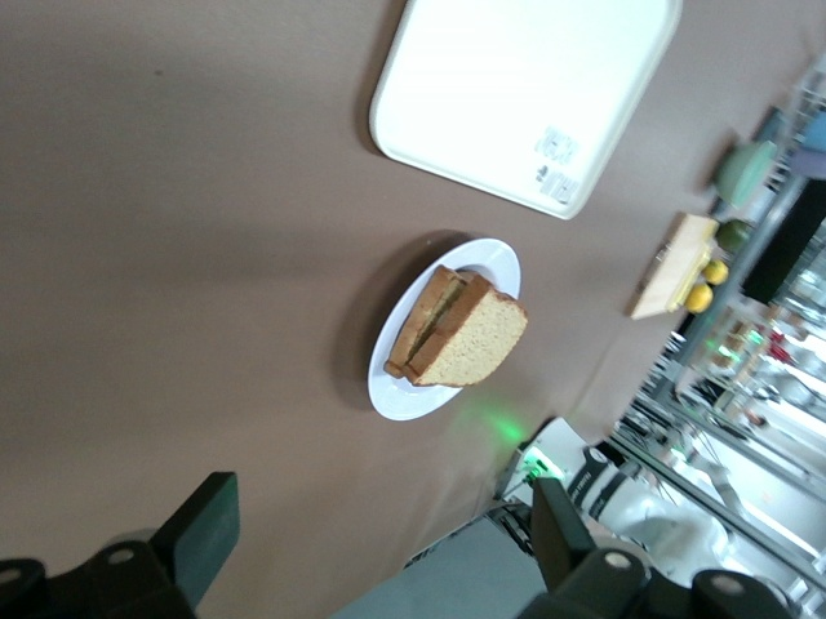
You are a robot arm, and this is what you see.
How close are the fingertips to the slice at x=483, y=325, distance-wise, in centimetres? 32.0
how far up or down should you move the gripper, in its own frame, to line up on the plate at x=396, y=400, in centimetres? 5.8 down
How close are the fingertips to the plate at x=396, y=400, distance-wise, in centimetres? 35.9
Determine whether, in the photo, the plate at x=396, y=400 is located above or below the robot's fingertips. above
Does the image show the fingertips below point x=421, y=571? no
